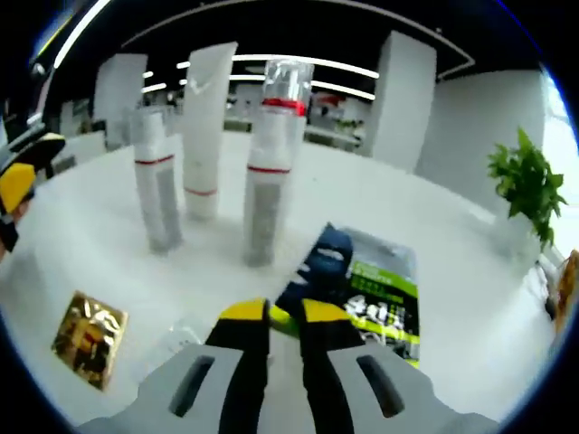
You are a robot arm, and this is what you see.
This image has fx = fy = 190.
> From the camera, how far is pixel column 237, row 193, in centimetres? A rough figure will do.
28 centimetres
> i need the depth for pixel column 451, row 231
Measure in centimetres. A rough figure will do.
31 centimetres
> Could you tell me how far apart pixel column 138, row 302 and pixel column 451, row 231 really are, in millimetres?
516 millimetres
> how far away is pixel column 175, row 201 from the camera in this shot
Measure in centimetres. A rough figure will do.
15 centimetres
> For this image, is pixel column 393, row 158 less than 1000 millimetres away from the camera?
no
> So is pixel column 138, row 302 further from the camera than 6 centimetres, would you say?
yes
